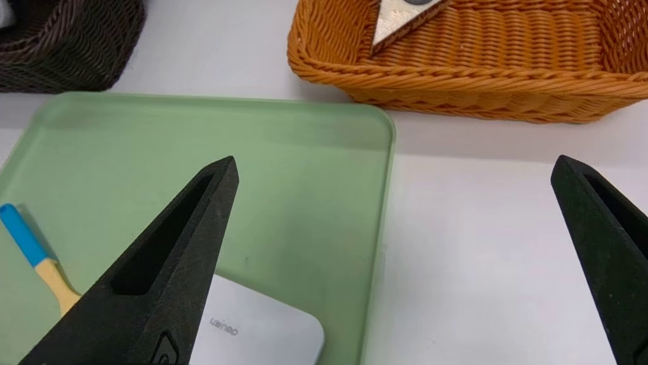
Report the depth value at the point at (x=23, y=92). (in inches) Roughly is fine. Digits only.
20

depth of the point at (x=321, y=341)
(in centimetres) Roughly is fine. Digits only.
28

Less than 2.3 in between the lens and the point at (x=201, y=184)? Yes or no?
No

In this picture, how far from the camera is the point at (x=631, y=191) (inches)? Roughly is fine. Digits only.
12

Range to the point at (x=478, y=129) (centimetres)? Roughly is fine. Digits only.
36

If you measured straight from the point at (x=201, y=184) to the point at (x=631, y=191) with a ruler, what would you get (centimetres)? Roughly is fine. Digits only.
34

